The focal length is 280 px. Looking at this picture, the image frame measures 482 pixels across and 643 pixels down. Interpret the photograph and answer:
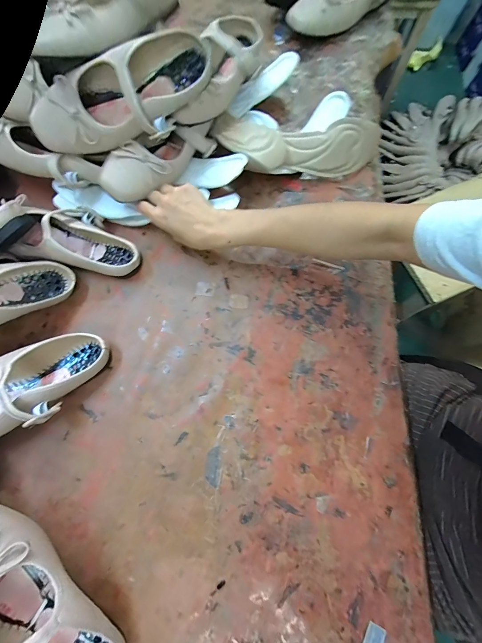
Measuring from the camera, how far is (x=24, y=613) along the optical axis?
0.296 m

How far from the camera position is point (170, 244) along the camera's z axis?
0.449m

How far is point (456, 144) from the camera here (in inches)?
40.15

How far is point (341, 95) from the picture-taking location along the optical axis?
1.549 feet

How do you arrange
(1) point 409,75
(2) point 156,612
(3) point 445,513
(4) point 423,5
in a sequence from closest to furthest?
1. (2) point 156,612
2. (3) point 445,513
3. (4) point 423,5
4. (1) point 409,75

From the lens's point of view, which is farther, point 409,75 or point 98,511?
point 409,75

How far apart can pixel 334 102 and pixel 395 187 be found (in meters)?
0.734

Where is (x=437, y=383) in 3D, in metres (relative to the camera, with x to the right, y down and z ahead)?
(0.309, 0.098, 0.447)

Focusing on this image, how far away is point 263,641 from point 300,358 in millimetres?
324

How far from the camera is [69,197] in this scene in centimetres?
43.6

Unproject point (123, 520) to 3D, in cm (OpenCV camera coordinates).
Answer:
(-14.6, 24.7, 35.2)

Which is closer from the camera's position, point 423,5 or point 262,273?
point 262,273

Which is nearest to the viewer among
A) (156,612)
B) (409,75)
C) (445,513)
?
(156,612)

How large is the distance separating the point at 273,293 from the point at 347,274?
0.119 meters

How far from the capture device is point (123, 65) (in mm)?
341

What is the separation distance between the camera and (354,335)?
411mm

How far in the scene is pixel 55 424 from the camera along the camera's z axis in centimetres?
38.1

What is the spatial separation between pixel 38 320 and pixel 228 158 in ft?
1.231

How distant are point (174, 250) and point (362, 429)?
1.225 ft

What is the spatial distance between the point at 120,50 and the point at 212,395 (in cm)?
43.7

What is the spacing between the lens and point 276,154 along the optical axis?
0.431m

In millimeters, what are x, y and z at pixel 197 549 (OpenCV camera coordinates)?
(-52, 274, 341)

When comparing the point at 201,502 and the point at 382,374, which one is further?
the point at 382,374
